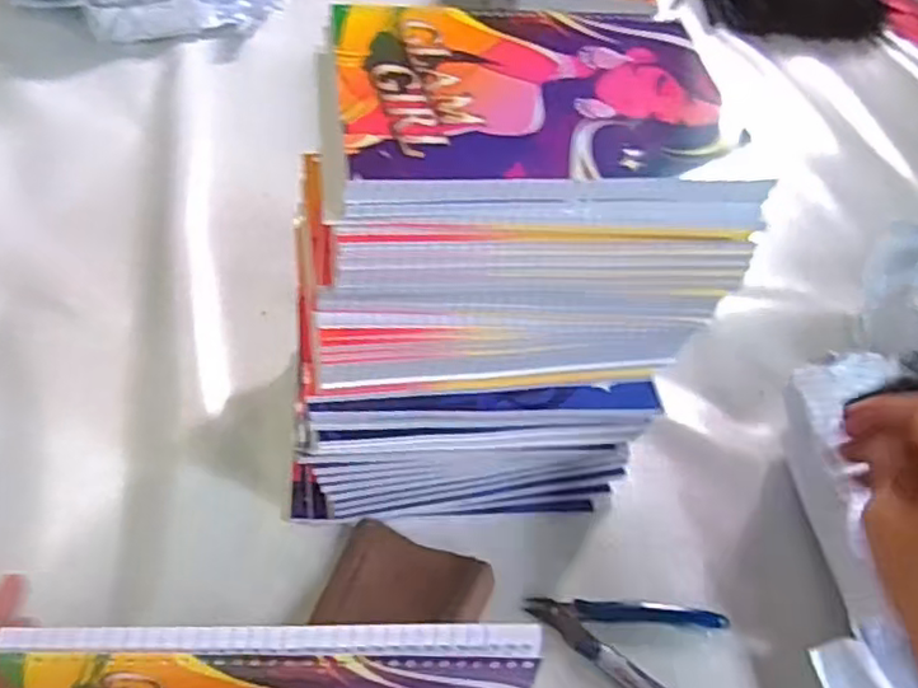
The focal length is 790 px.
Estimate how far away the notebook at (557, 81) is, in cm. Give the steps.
Endpoints: (336, 92), (718, 92)
Physical span ≈ 18.6 cm
Span in pixels = 718 - 336 = 382 px
Depth = focal length * physical span / span in pixels = 790 * 18.6 / 382 = 38.5 cm
